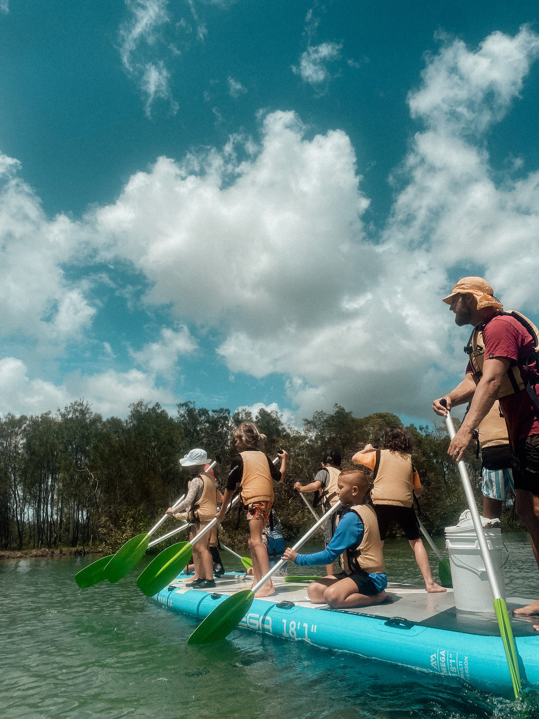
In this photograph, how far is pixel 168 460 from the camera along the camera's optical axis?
1345 inches

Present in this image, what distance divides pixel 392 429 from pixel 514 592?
2.42 m

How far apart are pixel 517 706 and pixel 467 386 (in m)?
2.10

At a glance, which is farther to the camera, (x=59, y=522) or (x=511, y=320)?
(x=59, y=522)

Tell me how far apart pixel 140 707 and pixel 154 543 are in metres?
4.01

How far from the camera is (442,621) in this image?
11.1 ft

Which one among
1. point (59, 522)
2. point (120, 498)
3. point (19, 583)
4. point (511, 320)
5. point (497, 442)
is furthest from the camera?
point (59, 522)

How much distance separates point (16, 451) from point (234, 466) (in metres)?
29.7

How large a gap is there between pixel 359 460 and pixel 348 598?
1.54m

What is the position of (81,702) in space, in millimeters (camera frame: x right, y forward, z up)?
(-1187, 3061, -2169)

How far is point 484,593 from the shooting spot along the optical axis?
3.39 metres

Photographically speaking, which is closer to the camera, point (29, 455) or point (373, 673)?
point (373, 673)

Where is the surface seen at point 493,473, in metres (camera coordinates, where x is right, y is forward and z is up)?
(1.75, 3.79, -0.90)

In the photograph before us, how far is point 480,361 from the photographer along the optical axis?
11.4 ft

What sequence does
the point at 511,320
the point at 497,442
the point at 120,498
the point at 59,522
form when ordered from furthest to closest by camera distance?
the point at 59,522
the point at 120,498
the point at 497,442
the point at 511,320

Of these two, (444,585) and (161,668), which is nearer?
(161,668)

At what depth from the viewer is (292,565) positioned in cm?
1171

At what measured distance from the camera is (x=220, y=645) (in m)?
4.14

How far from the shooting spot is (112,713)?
2.85 meters

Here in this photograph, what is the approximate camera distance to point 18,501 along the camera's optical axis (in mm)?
31062

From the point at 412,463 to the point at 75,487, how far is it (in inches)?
1097

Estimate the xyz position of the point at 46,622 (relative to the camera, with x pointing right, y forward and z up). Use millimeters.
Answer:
(-2660, 5777, -3136)

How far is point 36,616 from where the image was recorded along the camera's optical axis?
6277mm
